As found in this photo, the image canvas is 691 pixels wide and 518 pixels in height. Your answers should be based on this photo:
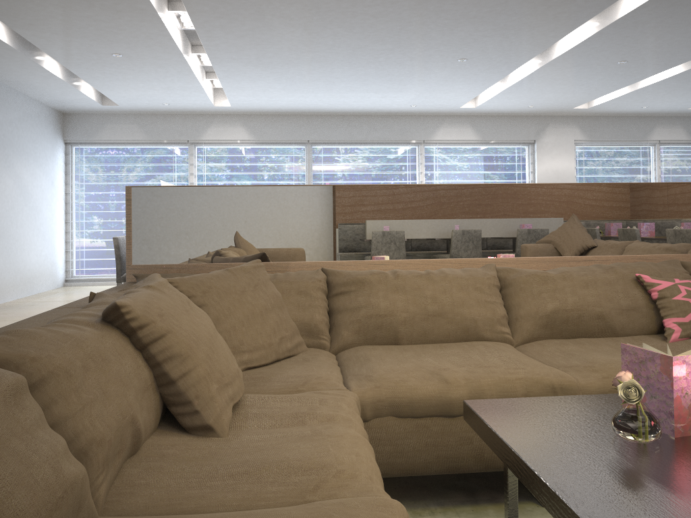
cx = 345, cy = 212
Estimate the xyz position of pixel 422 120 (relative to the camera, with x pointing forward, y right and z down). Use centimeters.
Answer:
(915, 118, -141)

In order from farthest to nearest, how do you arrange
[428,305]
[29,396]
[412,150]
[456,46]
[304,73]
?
[412,150] > [304,73] > [456,46] > [428,305] > [29,396]

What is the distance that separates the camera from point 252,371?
5.86 feet

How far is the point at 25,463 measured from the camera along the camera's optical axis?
2.28 ft

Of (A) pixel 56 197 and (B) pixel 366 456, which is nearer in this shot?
(B) pixel 366 456

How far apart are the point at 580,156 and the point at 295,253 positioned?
819cm

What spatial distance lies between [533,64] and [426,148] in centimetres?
291

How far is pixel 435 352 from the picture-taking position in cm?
204

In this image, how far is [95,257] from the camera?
28.9 feet

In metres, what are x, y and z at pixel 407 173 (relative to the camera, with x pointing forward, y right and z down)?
(9.29, 0.96, -0.61)

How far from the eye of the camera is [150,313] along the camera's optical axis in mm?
1308

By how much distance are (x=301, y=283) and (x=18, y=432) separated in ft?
4.94

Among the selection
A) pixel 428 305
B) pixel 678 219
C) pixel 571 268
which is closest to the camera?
pixel 428 305

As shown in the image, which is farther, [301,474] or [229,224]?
[229,224]

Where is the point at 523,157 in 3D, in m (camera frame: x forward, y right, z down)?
(9.48, 2.83, -0.87)

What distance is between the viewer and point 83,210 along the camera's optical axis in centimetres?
880

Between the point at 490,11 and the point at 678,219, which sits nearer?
the point at 678,219

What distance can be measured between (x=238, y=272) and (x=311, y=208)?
1.86ft

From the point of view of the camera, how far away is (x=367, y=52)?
18.9 ft

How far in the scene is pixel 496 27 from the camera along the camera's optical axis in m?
5.08

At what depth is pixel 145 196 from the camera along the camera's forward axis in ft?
7.99

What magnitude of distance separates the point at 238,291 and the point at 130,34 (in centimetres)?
397

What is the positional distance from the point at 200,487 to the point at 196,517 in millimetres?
124
